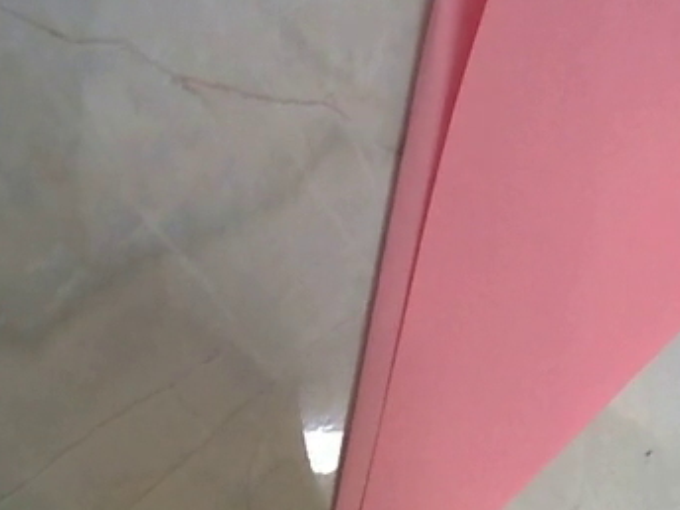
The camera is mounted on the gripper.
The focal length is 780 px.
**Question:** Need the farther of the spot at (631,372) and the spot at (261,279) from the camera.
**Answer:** The spot at (631,372)

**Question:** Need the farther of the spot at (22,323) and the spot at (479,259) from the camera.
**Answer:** The spot at (479,259)

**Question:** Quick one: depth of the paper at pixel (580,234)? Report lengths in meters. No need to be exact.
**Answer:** 0.09 metres

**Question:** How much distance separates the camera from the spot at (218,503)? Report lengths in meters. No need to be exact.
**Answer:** 0.08 metres

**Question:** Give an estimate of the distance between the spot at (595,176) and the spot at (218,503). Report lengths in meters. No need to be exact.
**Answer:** 0.06 metres

